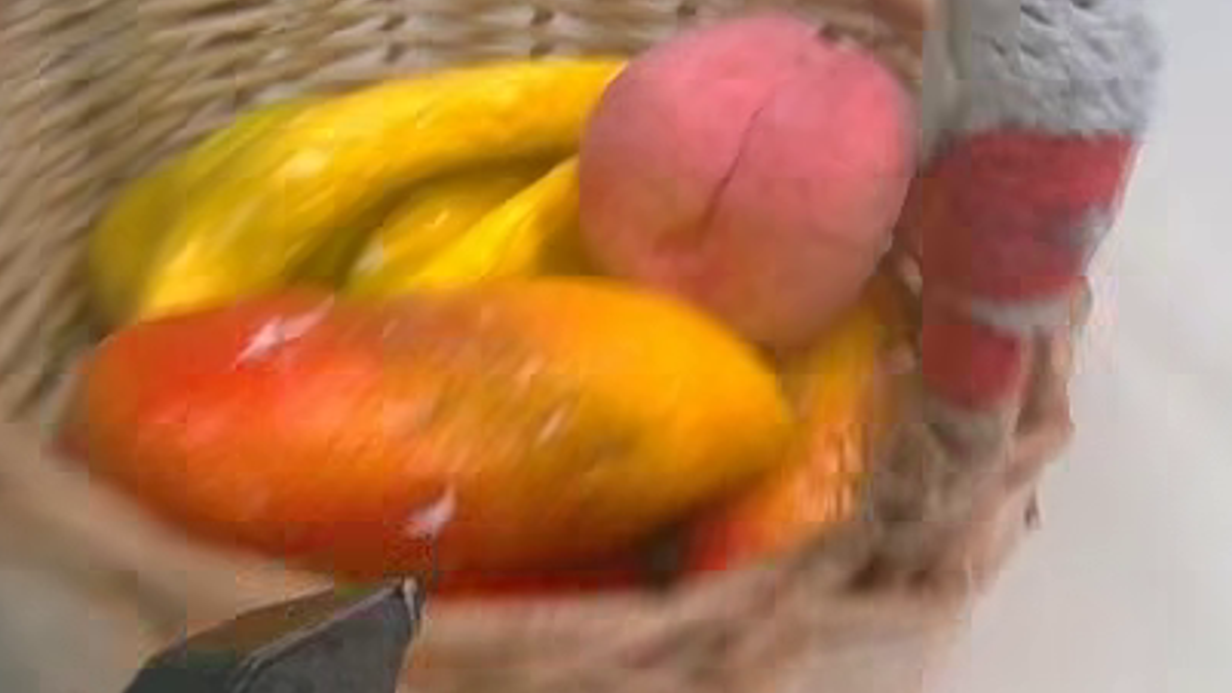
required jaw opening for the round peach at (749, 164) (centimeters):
5.9
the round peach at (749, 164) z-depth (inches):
8.6
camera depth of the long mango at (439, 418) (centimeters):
18.3
